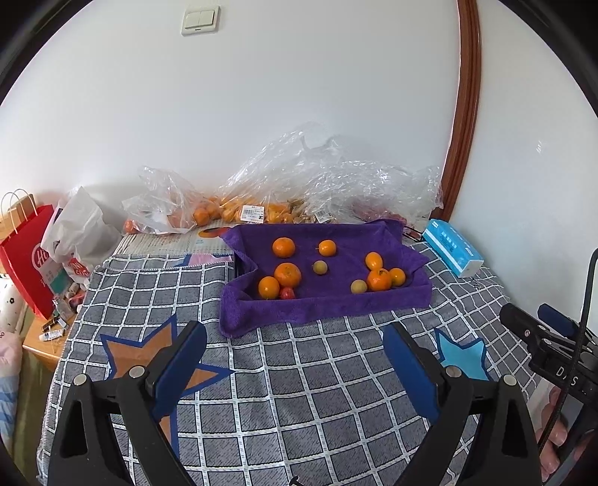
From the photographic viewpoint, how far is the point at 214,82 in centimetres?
39.4

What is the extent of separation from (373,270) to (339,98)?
438mm

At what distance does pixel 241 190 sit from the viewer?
49.8 cm

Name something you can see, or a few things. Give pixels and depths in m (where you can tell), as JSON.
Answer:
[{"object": "small red fruit", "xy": [286, 293], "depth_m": 0.329}, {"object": "red paper bag", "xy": [26, 254]}, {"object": "purple towel", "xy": [336, 303], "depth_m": 0.313}, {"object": "blue tissue pack", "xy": [452, 252], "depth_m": 0.433}]

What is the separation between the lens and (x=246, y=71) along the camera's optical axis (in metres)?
0.40

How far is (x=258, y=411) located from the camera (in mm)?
204

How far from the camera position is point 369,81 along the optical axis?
0.45m

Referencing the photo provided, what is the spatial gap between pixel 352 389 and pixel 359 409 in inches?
1.09

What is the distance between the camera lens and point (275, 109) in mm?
466

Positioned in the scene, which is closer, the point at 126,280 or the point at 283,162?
the point at 126,280

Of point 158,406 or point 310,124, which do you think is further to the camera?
point 310,124

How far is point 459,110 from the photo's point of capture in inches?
19.17

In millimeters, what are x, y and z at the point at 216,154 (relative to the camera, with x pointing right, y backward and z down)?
(-193, -503, -262)

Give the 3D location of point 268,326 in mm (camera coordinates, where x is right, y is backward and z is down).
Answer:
(-36, -305, 91)

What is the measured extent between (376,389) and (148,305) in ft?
1.13

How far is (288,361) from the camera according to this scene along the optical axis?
0.872 ft

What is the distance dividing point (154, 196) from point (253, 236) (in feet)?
0.68
